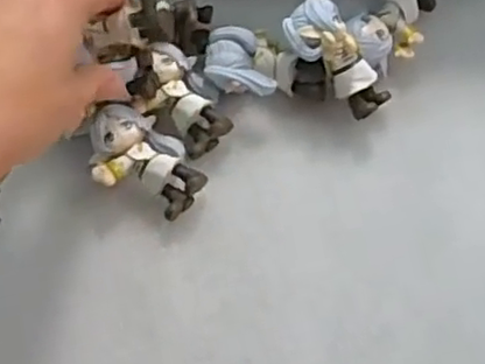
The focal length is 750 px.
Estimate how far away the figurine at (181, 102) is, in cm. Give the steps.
Edges: (149, 54), (230, 132)
True span ≈ 5.7 cm
Span in the image = sqrt((230 - 149)^2 + (132 - 54)^2) = 112 px
Depth = focal length * true span / span in the image = 750 * 5.7 / 112 = 38.2 cm
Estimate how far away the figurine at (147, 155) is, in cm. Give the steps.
Edges: (86, 126), (194, 202)
True span ≈ 6.4 cm
Span in the image = sqrt((194 - 86)^2 + (202 - 126)^2) = 132 px
Depth = focal length * true span / span in the image = 750 * 6.4 / 132 = 36.4 cm
